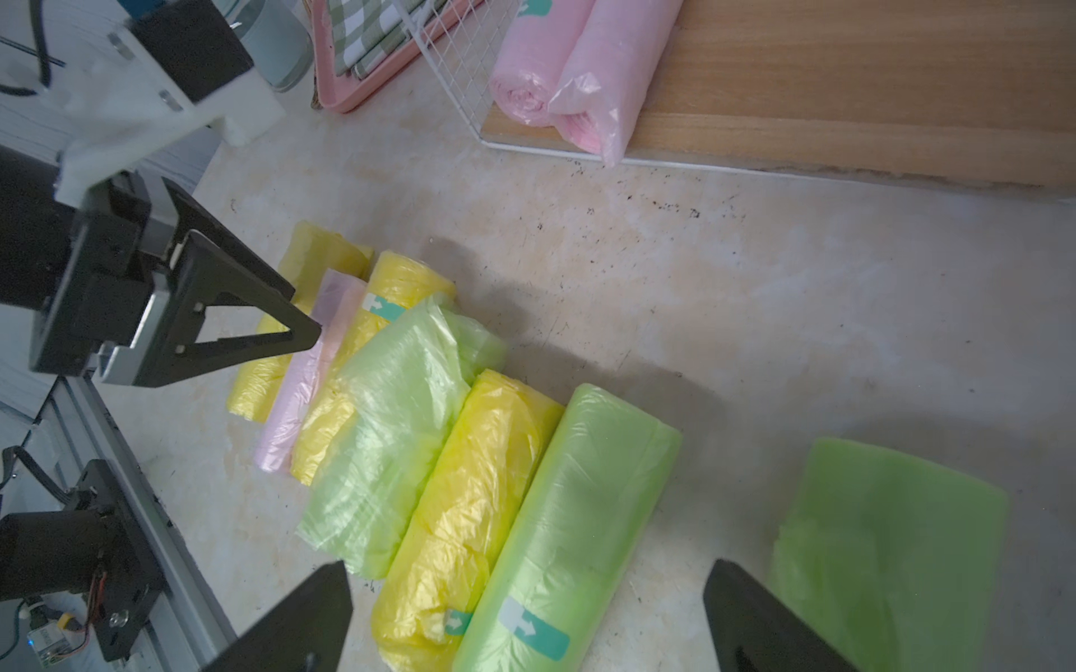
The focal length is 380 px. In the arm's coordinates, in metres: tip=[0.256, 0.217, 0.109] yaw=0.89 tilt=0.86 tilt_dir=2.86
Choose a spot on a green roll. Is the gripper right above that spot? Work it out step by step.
Green roll: at (611, 456)
Where the gripper would land: (593, 544)
Gap right in the image: about 0.009 m
Gap up in the image: about 0.030 m
Image right, in the arm's axes = (cos(yaw), sin(yaw)) = (cos(0.89), sin(0.89)) = (0.629, 0.777)
Image up, in the arm's axes = (-sin(yaw), cos(yaw)) = (-0.777, 0.629)
Move = gap right * image right + gap up * image up = 0.009 * (0.629, 0.777) + 0.030 * (-0.777, 0.629) = (-0.018, 0.026) m
Goal = tip + move = (0.256, 0.217) + (-0.018, 0.026) = (0.238, 0.243) m
Distance to move = sqrt((-0.018)^2 + 0.026^2) = 0.032 m
Lined up (within 0.02 m)? 0.032 >= 0.02, so no
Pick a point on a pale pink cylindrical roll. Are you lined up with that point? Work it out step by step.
Pale pink cylindrical roll: at (342, 292)
Where the gripper would land: (593, 544)
Gap right in the image: about -0.158 m
Gap up in the image: about 0.128 m
Image right, in the arm's axes = (cos(yaw), sin(yaw)) = (cos(0.89), sin(0.89)) = (0.629, 0.777)
Image up, in the arm's axes = (-sin(yaw), cos(yaw)) = (-0.777, 0.629)
Move = gap right * image right + gap up * image up = -0.158 * (0.629, 0.777) + 0.128 * (-0.777, 0.629) = (-0.199, -0.042) m
Goal = tip + move = (0.256, 0.217) + (-0.199, -0.042) = (0.057, 0.175) m
Distance to move = sqrt((-0.199)^2 + (-0.042)^2) = 0.203 m
Lined up (within 0.02 m)? 0.203 >= 0.02, so no
